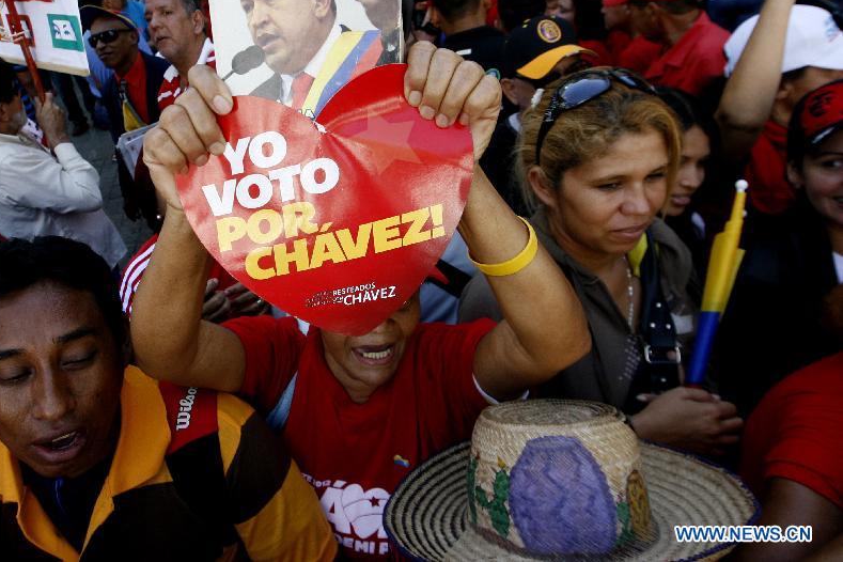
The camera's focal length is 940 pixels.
Could you tell me how far apart the yellow rubber bracelet at (514, 261) and the woman with blonde hair at (617, 253) really are, in meters? Roughly is fine. Format: JSON

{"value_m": 0.4}

Does the yellow rubber bracelet at (514, 261) measure wider than 0.1 m across? Format: JSON

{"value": false}

Could you check which is nearer to the camera, the black sunglasses at (584, 94) or the yellow rubber bracelet at (514, 261)? Format: JSON

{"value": "yellow rubber bracelet"}

Guess how far the woman with blonde hair at (617, 253) is from the lens. [meters] Roughly is fine. Format: JSON

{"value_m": 1.4}

